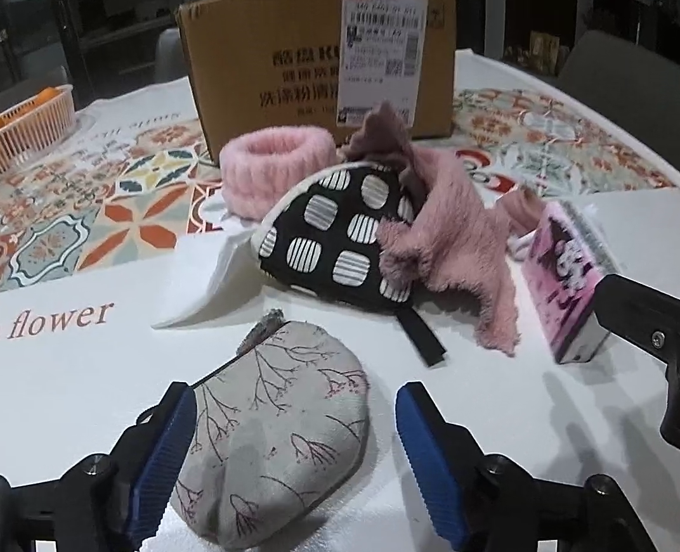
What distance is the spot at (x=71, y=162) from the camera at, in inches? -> 15.8 inches
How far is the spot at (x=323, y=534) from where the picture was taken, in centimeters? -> 12.2 centimeters
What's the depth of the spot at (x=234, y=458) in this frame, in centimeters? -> 12.1 centimeters
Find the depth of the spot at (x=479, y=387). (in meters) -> 0.167 meters
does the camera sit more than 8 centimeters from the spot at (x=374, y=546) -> yes
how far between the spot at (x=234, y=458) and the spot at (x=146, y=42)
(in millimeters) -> 3559 millimeters
